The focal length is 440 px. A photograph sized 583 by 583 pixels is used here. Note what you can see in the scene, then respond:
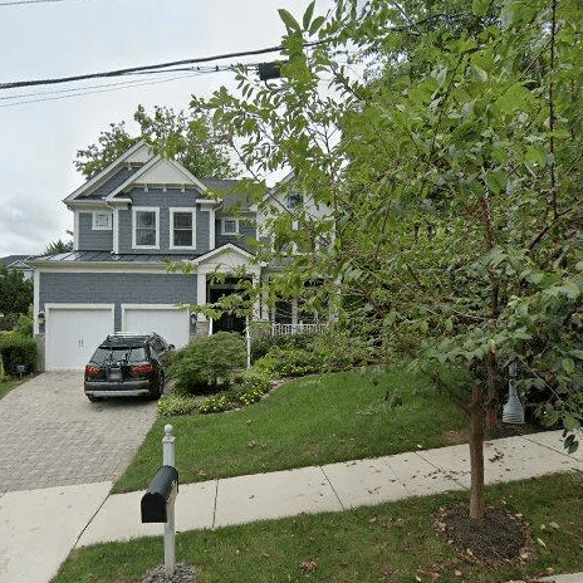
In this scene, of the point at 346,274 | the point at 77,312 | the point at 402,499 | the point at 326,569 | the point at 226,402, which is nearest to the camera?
the point at 346,274

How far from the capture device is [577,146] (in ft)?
9.15

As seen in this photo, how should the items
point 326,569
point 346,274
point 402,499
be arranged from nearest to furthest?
point 346,274
point 326,569
point 402,499

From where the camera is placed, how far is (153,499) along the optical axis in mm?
2749

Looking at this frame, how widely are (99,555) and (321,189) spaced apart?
347cm

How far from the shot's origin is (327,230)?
2.88 meters

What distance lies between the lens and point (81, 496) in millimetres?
4738

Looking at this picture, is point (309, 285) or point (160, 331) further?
point (160, 331)

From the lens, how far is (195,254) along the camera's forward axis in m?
16.2

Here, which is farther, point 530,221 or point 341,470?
point 341,470

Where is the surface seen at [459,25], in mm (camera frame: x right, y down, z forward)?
(2492, -3966, 7253)

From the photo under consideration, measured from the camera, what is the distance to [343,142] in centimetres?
274

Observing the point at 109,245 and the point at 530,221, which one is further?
the point at 109,245

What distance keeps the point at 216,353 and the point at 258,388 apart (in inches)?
45.6

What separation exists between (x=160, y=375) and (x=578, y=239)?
29.2 ft

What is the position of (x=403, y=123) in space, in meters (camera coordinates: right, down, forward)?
(0.52, -0.78, 2.20)

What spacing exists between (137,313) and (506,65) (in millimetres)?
13766

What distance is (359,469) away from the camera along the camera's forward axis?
5.06 metres

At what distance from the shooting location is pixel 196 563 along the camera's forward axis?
3.26 meters

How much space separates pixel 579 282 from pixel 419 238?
1.25 m

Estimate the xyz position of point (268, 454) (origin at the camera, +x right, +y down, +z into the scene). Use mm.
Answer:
(-319, 2183, 5630)

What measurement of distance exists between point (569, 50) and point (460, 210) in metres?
0.95

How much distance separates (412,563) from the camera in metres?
3.22
